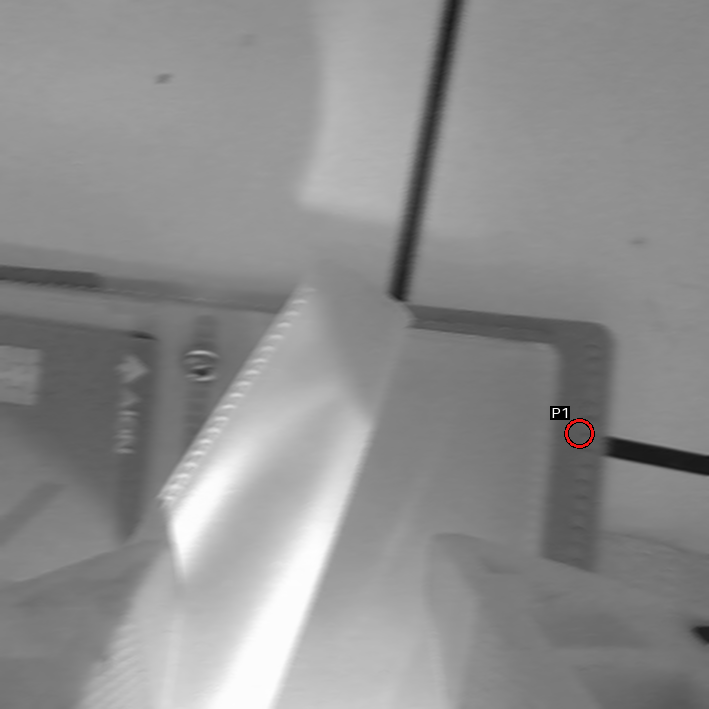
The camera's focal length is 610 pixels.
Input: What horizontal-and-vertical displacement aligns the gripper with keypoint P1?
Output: Right: 54 mm, up: 5 mm
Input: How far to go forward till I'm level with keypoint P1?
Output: 29 mm
